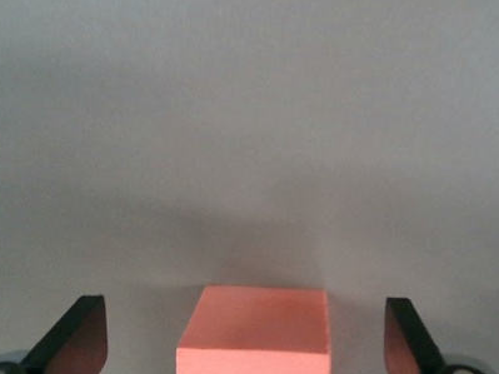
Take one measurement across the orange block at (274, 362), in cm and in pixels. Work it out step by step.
True span ≈ 6.1 cm
Opposite edges: (176, 362), (329, 362)
Span in the image = 329 - 176 = 153 px
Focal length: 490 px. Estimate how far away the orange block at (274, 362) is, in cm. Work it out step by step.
Distance = focal length × true span / span in the image = 490 × 6.1 / 153 = 19.5 cm
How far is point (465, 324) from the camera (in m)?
0.243
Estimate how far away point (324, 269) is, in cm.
24.6
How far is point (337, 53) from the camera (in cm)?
23.1
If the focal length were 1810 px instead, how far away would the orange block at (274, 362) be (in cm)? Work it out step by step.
Distance = focal length × true span / span in the image = 1810 × 6.1 / 153 = 72.2 cm
